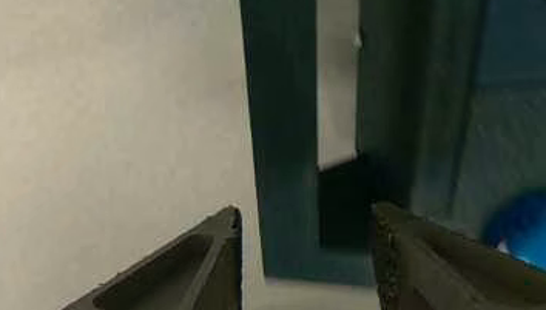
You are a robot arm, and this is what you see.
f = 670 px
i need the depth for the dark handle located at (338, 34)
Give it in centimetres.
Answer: Maybe 23.1 cm.
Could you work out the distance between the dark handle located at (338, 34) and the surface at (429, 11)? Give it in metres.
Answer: Close to 0.099 m.
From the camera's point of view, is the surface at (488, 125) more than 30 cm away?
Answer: No.
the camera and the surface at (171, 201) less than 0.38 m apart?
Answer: Yes.
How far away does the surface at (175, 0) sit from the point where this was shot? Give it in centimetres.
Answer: It's about 22.1 cm away.
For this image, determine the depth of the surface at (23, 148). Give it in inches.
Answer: Looks like 10.1 in.
